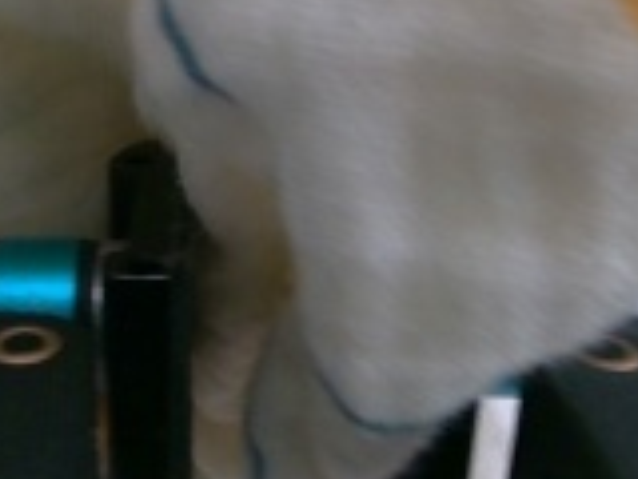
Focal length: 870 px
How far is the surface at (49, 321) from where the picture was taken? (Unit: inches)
about 2.9 in
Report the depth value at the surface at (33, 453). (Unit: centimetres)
about 5.9 cm
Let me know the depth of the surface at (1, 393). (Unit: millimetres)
about 64 mm
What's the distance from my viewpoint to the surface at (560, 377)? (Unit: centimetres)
about 7.4 cm
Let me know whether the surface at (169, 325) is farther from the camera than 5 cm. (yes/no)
yes
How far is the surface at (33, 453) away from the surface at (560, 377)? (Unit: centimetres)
about 4.1 cm
